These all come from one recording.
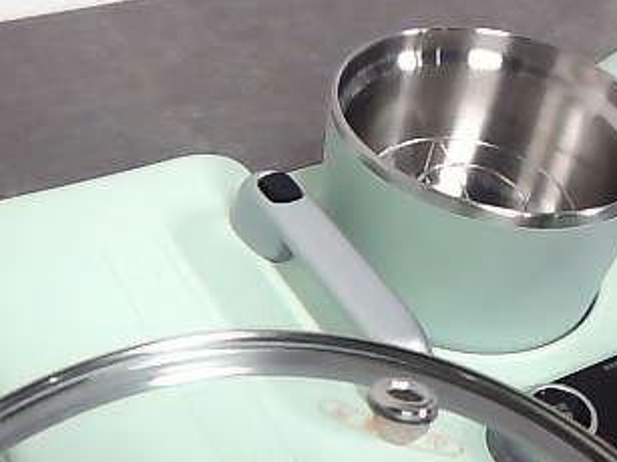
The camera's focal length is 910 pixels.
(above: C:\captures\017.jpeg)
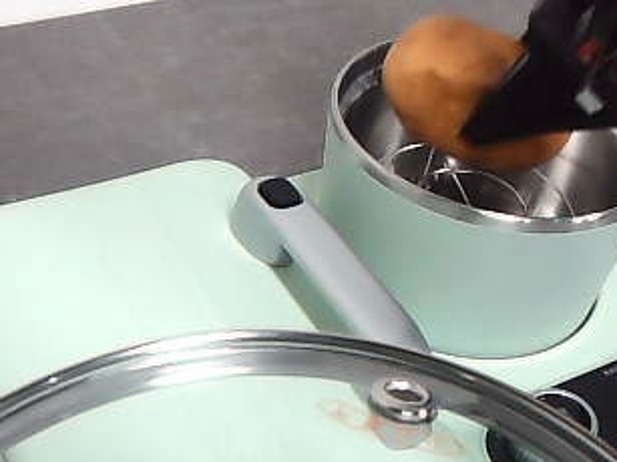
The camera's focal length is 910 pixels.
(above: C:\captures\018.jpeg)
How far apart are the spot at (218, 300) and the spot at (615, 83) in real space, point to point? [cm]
19.2
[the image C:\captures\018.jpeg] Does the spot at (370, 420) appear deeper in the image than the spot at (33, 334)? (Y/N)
N
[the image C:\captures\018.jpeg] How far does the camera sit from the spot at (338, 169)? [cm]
43.1
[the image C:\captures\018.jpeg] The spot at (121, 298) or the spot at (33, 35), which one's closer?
spot at (121, 298)
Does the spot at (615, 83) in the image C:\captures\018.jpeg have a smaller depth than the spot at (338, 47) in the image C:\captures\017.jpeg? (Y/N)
Y
